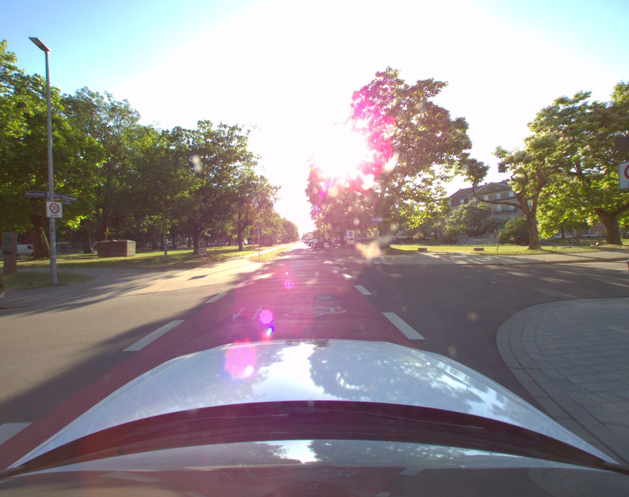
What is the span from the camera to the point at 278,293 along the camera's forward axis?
7721 mm

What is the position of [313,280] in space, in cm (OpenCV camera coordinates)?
(-8, 115, 1007)

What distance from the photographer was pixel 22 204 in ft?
62.4

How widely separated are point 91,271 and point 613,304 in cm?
1890

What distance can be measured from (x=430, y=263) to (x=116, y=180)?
34.8 meters

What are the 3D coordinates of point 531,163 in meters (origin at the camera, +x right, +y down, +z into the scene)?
(14.32, -5.56, 18.39)

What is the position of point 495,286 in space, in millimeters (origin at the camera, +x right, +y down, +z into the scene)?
(5368, 1094, 8388)

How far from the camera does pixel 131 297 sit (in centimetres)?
811

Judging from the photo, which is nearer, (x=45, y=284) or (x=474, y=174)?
(x=45, y=284)

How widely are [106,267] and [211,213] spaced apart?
1374 cm

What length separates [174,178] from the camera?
612 inches

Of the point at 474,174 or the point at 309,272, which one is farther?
the point at 474,174

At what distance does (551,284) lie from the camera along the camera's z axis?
8676 millimetres

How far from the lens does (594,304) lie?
6.08 metres

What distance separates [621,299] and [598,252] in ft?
59.9

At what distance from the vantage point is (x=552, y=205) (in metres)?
26.3

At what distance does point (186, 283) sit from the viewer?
34.1 ft

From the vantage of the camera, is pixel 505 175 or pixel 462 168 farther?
pixel 462 168

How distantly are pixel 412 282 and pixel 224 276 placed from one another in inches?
321

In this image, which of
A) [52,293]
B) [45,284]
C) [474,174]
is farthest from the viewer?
[474,174]

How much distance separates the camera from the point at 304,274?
1187 centimetres

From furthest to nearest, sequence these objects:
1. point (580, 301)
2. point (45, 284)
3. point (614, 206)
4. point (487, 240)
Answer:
point (487, 240) > point (614, 206) > point (45, 284) > point (580, 301)

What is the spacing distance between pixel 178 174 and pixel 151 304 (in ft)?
37.0
